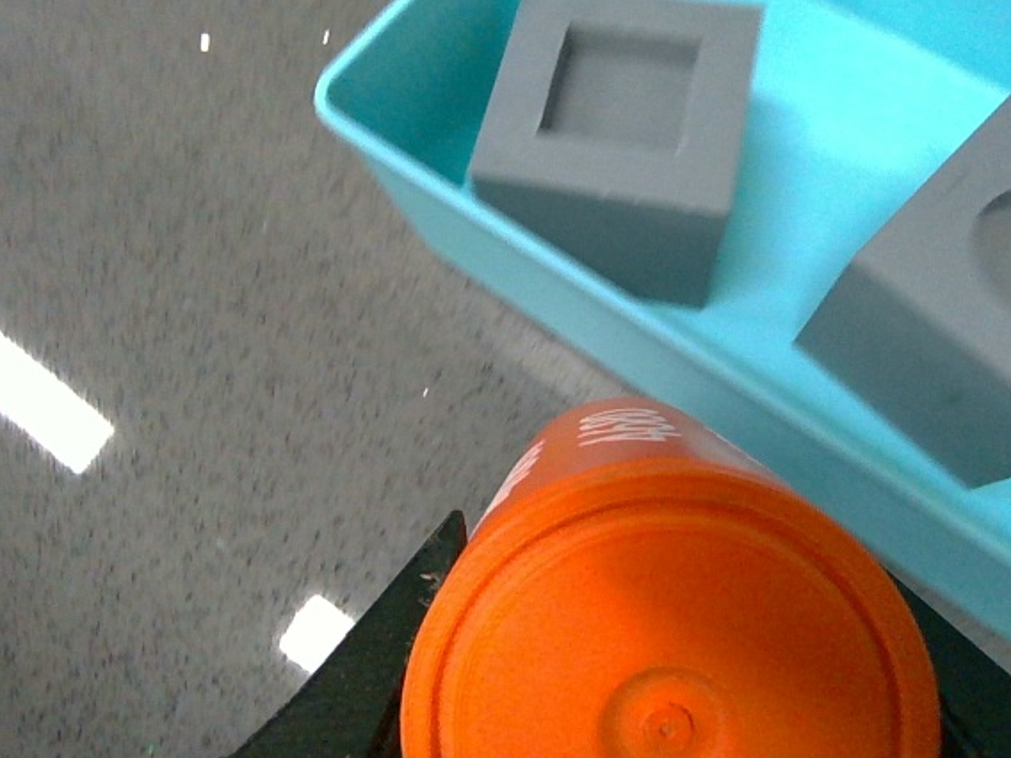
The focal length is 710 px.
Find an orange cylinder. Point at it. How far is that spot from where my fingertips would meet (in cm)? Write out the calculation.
Where the fingertips would meet: pixel (614, 534), depth ≈ 10.0 cm
Orange cylinder: pixel (650, 623), depth ≈ 5.9 cm
Forward = object depth - fingertip depth = 5.9 - 10.0 = -4.1 cm
Right of the fingertips ≈ 0.0 cm
Down from the fingertips ≈ -0.2 cm
Distance = √(forward² + right² + down²) = √((-4.1)² + 0.0² + (-0.2)²) = 4.1 cm
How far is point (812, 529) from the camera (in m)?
0.061
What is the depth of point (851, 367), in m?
0.269
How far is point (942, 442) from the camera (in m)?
0.259
